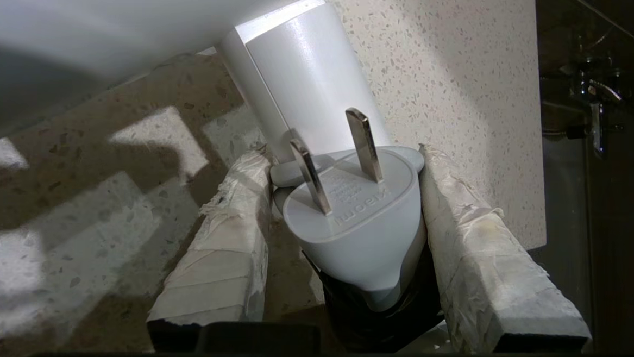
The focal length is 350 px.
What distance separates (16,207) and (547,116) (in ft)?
3.120

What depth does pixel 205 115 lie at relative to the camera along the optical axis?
17.1cm

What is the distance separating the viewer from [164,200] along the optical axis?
0.159 meters

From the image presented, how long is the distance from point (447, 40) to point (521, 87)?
12.5 centimetres

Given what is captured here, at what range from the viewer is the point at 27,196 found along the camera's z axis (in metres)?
0.131

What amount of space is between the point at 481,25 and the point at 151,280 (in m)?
0.330

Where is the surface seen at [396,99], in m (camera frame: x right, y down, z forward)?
(0.056, -0.056, 0.246)

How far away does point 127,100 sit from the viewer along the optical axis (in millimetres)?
151

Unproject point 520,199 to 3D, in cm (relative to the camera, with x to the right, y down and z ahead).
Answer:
(20.0, 2.0, 34.1)

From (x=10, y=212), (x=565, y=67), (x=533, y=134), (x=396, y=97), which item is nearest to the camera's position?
(x=10, y=212)

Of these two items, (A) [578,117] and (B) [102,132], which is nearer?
(B) [102,132]

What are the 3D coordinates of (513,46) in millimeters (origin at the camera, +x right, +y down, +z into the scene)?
(198, -133, 348)

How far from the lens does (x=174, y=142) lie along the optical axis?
16.2cm

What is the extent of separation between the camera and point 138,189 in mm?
153

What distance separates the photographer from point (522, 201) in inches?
13.52

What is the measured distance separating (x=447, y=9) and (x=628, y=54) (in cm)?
68.4

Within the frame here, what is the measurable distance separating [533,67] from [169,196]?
39.1cm

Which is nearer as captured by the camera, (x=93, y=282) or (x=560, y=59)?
(x=93, y=282)

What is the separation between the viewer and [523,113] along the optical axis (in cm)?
35.4

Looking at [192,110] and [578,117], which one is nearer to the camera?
[192,110]

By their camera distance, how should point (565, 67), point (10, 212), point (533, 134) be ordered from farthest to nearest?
point (565, 67) > point (533, 134) > point (10, 212)

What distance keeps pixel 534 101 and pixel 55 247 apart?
0.421 m

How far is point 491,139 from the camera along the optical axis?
12.42 inches
